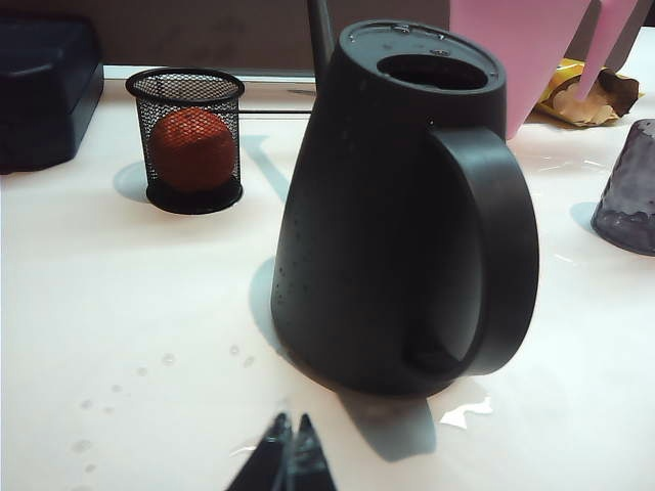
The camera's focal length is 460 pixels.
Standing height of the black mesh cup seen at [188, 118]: 94 mm.
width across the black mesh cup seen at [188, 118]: 75 mm.
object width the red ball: 66 mm.
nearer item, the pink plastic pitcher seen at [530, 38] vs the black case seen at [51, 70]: The black case.
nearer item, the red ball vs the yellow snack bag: The red ball.
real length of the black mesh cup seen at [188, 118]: 126 mm.
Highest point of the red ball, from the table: 82 mm.
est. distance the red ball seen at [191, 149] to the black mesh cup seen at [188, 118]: 24 mm.
